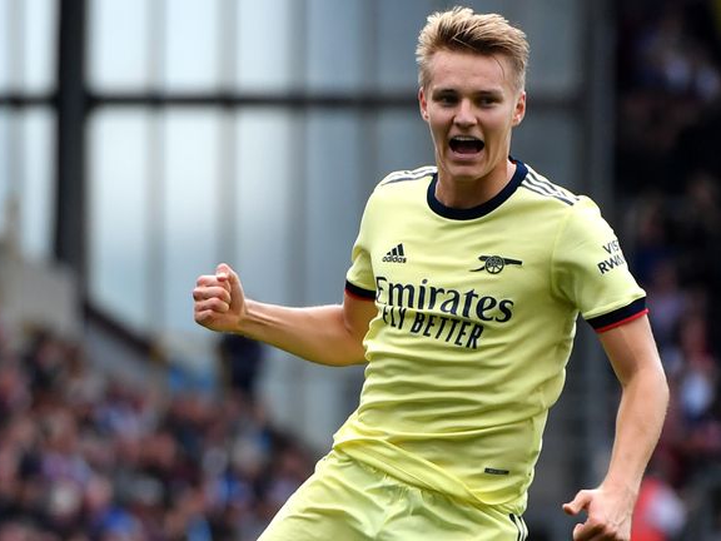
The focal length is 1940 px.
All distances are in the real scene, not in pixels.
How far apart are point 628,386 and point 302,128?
18.4 m

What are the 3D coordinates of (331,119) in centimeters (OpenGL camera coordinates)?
(-36, 182, -2342)

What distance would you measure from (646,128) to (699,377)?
465 centimetres

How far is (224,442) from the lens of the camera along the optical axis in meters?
17.7

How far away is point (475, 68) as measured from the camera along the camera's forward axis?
533 cm

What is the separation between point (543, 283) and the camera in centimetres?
537

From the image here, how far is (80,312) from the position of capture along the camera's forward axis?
22595 mm

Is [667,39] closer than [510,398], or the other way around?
[510,398]

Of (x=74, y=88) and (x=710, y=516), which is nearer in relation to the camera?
(x=710, y=516)

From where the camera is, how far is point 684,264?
64.8 feet

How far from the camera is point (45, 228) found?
23.2 m

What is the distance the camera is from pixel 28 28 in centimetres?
2333

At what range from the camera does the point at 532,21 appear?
22539 millimetres

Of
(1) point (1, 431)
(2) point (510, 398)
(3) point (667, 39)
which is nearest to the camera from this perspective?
(2) point (510, 398)

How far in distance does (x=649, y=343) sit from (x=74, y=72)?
18.5m

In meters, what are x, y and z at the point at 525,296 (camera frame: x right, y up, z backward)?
(0.46, -0.07, -5.38)

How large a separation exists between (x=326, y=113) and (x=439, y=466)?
18187 millimetres

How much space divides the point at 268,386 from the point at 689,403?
5940 millimetres

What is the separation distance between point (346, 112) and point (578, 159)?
2977 mm

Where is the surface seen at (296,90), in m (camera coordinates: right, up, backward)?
(-0.78, 2.17, -23.48)

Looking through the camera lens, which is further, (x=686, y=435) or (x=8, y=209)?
(x=8, y=209)

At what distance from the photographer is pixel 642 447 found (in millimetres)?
5125

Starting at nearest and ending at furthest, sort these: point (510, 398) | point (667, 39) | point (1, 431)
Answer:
point (510, 398), point (1, 431), point (667, 39)
